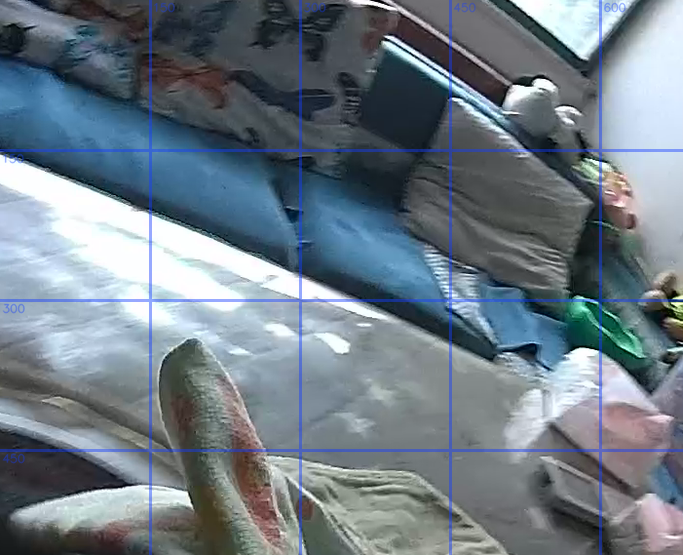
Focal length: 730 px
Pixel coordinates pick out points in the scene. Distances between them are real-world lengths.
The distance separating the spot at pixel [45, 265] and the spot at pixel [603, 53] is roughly 10.2 feet.
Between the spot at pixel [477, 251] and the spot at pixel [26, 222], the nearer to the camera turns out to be the spot at pixel [26, 222].
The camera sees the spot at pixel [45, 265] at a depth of 1.3 feet.
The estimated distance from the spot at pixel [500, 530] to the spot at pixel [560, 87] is 9.1 feet.
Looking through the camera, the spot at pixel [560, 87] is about 9.5 feet away.
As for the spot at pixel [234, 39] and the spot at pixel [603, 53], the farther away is the spot at pixel [603, 53].
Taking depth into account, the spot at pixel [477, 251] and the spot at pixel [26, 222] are 5.6 feet apart.
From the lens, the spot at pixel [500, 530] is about 1.5 feet away.
